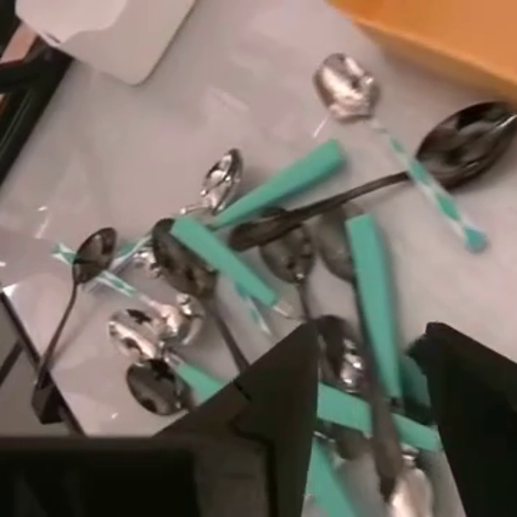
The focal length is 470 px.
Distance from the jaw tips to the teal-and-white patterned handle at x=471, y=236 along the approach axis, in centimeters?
15.2 centimeters

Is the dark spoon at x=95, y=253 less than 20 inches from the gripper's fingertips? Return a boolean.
True

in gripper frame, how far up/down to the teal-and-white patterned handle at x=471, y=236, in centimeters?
Down by 2.2 centimeters

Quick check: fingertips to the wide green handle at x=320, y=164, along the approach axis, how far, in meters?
0.225 meters

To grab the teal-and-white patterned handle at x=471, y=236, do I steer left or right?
Right

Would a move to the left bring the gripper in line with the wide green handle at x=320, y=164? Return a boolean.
True

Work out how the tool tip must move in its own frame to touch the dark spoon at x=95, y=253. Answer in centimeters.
Left by 21.3 centimeters, down by 8.1 centimeters, forward by 28.8 centimeters

